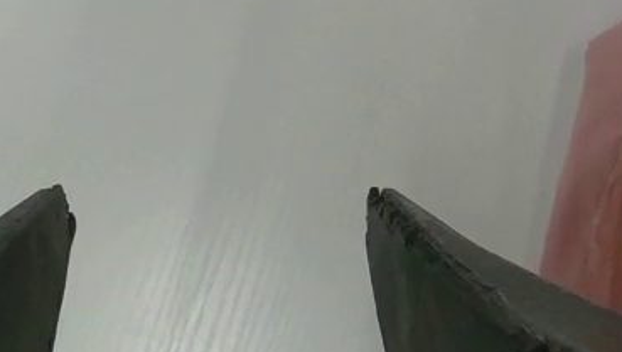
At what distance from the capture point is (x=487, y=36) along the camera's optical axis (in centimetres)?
28.0

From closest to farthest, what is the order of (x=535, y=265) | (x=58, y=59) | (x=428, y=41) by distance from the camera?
1. (x=535, y=265)
2. (x=428, y=41)
3. (x=58, y=59)

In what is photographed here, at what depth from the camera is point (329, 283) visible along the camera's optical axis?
270 mm

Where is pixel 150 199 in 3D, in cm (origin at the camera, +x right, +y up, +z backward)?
(-6.5, -0.9, -29.0)

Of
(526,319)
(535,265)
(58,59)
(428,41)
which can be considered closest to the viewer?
(526,319)

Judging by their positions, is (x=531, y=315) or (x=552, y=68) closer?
(x=531, y=315)

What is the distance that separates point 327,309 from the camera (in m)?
0.268

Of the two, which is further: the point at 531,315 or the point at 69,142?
the point at 69,142

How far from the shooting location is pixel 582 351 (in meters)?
0.072

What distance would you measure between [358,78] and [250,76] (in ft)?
0.143

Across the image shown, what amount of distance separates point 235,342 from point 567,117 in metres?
0.144

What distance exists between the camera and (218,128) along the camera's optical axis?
29.2cm

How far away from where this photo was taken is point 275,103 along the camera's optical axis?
0.290 metres

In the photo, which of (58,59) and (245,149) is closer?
(245,149)

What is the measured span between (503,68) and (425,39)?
30mm

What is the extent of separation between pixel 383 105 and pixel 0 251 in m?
0.198

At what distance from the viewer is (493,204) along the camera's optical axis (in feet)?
0.874

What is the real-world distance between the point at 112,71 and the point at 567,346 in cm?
26.4

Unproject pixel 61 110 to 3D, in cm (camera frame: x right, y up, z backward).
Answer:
(-10.9, 2.9, -30.7)

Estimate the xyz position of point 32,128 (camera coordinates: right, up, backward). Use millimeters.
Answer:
(-122, 21, -308)

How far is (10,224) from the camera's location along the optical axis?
115 mm

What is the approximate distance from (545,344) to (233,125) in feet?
0.737

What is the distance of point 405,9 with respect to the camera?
28.8cm
